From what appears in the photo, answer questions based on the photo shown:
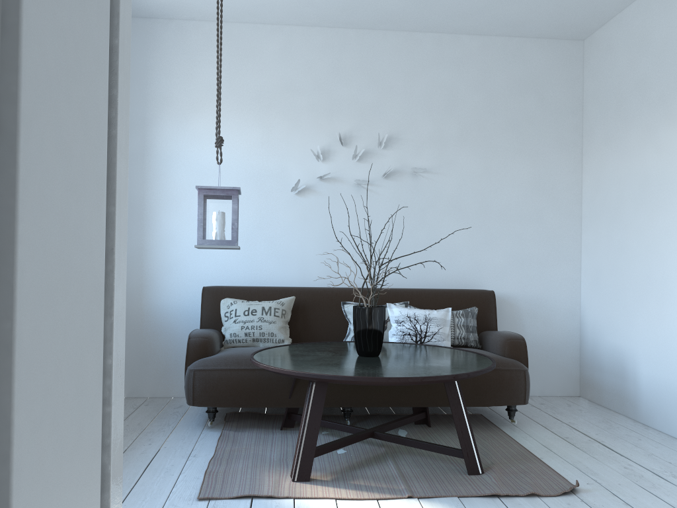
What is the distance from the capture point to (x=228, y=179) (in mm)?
4394

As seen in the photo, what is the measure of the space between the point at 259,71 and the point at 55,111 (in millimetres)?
4152

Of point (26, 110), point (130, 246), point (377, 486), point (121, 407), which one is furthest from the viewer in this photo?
point (130, 246)

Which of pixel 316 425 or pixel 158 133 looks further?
pixel 158 133

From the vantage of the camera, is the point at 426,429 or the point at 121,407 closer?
the point at 121,407

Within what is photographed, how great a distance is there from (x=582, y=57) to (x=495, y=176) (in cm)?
119

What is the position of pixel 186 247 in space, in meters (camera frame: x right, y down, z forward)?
(-1.13, -0.13, 4.36)

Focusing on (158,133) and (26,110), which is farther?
(158,133)

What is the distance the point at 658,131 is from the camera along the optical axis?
3.69 meters

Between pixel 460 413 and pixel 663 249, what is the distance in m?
1.81

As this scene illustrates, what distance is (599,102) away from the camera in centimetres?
440

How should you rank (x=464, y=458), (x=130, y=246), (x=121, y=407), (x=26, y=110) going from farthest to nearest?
1. (x=130, y=246)
2. (x=464, y=458)
3. (x=121, y=407)
4. (x=26, y=110)

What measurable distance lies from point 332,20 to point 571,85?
194cm

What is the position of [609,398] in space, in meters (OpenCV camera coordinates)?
(1.94, 0.96, 4.20)

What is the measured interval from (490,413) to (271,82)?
2.88 m

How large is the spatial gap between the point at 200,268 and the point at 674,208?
10.4ft

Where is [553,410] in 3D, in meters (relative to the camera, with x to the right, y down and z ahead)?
(1.51, 1.02, 4.11)

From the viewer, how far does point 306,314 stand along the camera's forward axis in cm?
416

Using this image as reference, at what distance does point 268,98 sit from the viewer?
174 inches

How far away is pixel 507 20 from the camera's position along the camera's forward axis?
14.1 feet

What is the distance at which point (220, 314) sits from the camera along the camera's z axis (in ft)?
13.5

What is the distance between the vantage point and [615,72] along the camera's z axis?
4.18 metres

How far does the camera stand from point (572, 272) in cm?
462
